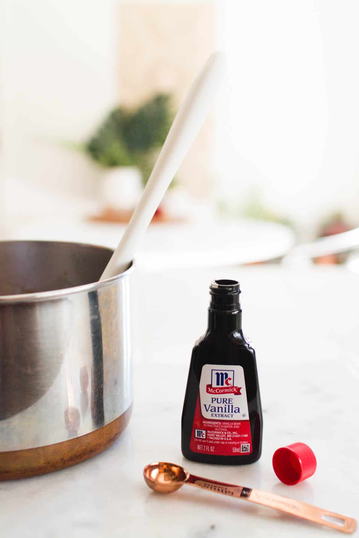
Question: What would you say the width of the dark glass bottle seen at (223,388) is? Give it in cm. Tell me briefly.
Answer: Close to 4.3 centimetres.

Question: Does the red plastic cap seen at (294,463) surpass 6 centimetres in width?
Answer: No

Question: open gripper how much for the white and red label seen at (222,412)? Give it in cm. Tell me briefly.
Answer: The white and red label seen at (222,412): about 3.1 centimetres.

